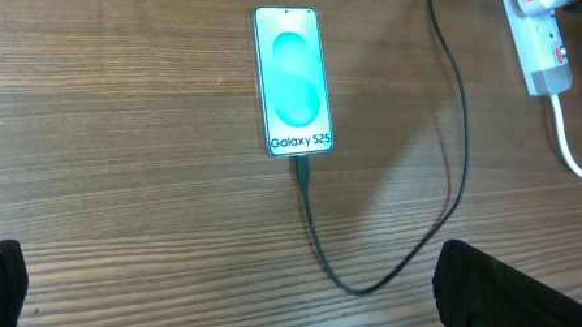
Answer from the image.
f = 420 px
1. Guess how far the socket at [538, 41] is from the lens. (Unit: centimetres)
approximately 52.0 cm
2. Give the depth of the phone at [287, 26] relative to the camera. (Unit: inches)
approximately 16.5 in
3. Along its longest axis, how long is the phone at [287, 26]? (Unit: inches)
approximately 5.7 in
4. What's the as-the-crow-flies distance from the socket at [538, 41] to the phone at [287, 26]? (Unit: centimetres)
approximately 34.2 cm
